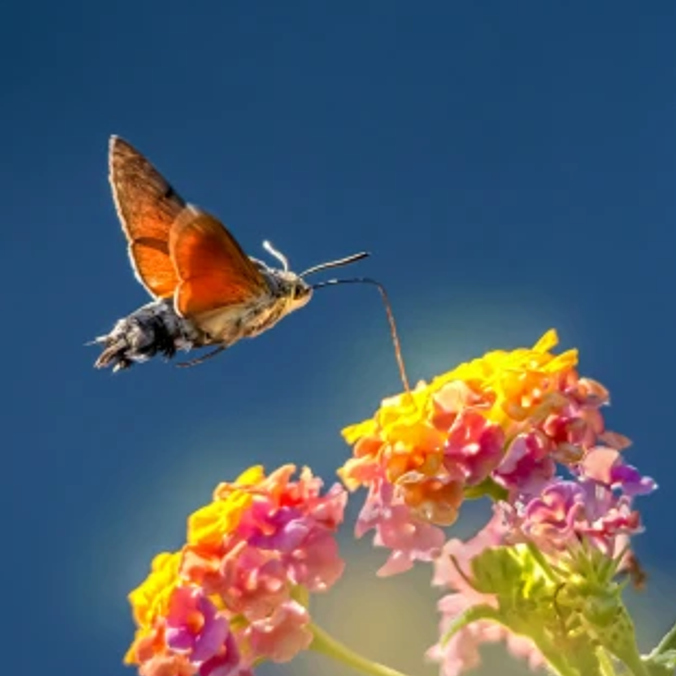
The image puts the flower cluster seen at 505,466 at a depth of 22.0 cm.
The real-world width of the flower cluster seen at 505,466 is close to 3.1 cm.
